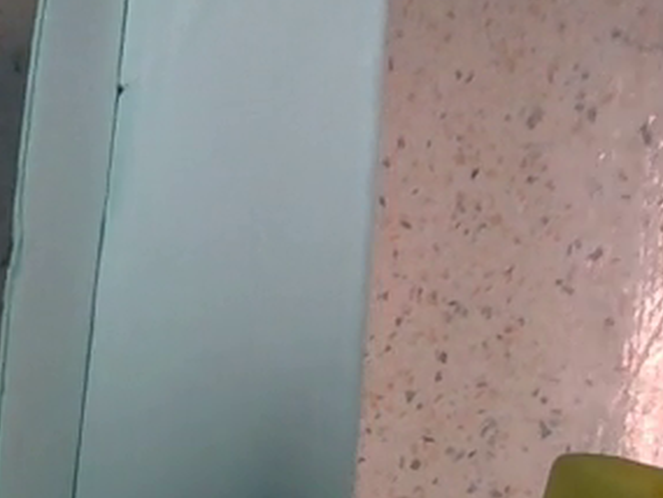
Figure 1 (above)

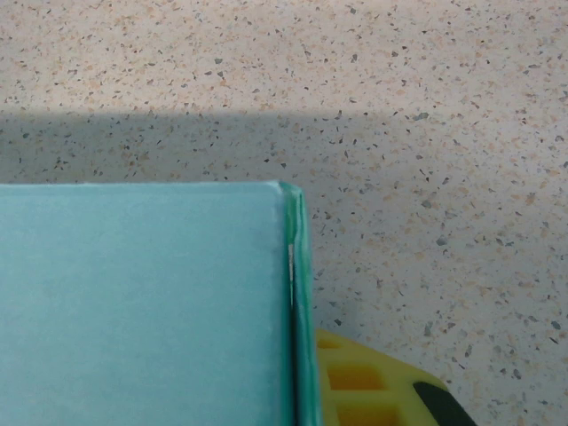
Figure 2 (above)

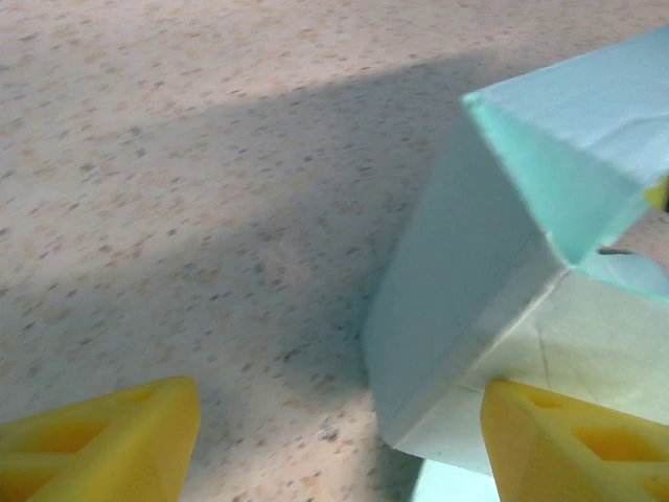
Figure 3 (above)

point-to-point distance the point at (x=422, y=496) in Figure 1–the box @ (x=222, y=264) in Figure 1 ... 0.127 m
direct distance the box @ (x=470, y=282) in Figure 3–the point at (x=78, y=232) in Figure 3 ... 0.149 m
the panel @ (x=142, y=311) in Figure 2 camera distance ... 0.056 m
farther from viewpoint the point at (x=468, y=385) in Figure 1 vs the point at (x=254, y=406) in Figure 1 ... The point at (x=468, y=385) in Figure 1
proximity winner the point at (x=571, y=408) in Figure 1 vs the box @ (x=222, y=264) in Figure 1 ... The box @ (x=222, y=264) in Figure 1
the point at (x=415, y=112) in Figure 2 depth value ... 0.165 m
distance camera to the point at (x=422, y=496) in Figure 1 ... 0.234 m
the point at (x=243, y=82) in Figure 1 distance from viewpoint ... 0.130 m
